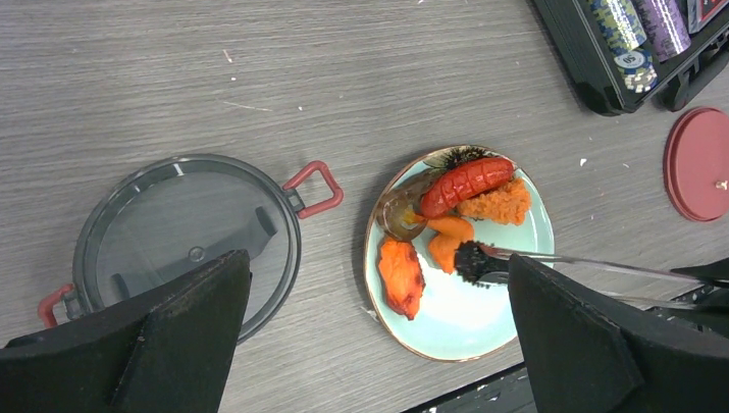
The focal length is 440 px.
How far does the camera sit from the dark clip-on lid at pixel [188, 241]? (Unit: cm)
34 centimetres
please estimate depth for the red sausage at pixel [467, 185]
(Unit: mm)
376 millimetres
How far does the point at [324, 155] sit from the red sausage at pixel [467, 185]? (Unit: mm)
124 millimetres
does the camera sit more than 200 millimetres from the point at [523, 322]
no
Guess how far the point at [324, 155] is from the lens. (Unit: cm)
37 centimetres
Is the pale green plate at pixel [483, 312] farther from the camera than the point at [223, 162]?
yes
